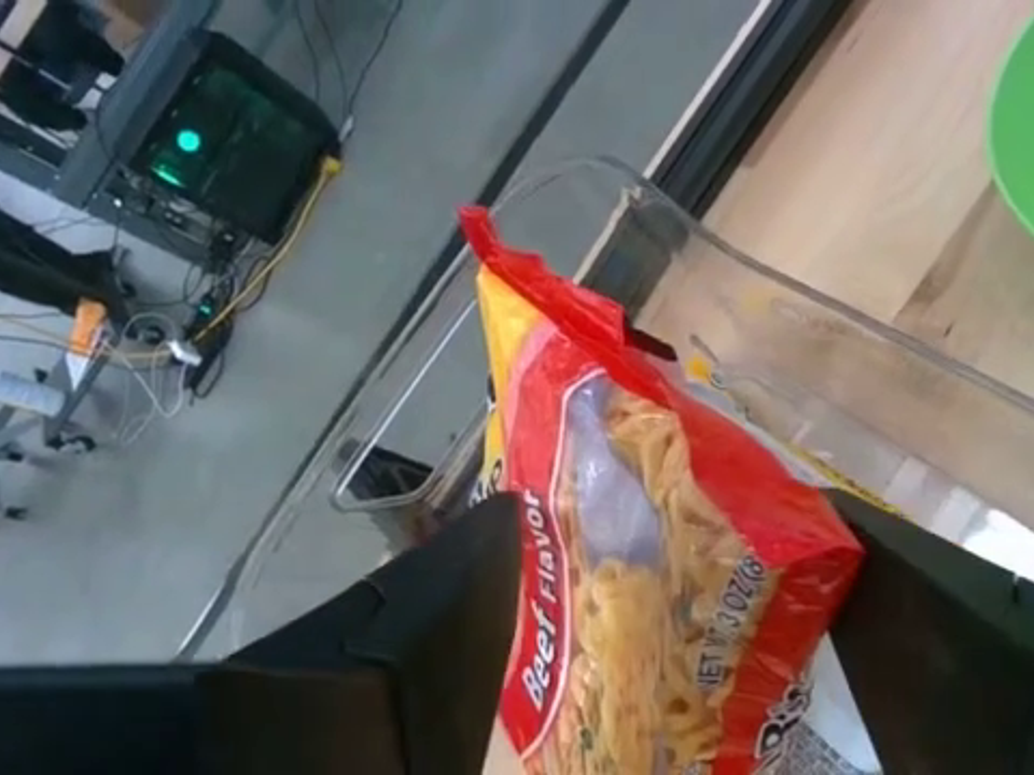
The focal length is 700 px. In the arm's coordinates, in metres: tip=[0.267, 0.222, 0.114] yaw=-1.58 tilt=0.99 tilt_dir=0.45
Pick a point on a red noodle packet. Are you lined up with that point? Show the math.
Red noodle packet: at (660, 537)
Spot straight below the gripper: (676, 515)
Offset right in the picture ≈ 0.006 m, ignoring height (the point only appears left of the landing spot because of the viewpoint)
Offset up in the picture ≈ -0.009 m
Picture right, in the arm's axes = (cos(yaw), sin(yaw)) = (cos(-1.58), sin(-1.58)) = (-0.009, -1.000)
Picture up, in the arm's axes = (-sin(yaw), cos(yaw)) = (1.000, -0.009)
Move = offset right × picture right + offset up × picture up = 0.006 × (-0.009, -1.000) + (-0.009) × (1.000, -0.009) = (-0.009, -0.006) m
Goal = tip + move = (0.267, 0.222) + (-0.009, -0.006) = (0.258, 0.216) m
Length of the move = √((-0.009)² + (-0.006)²) = 0.011 m
Lined up (within 0.02 m)? 0.011 < 0.02, so yes
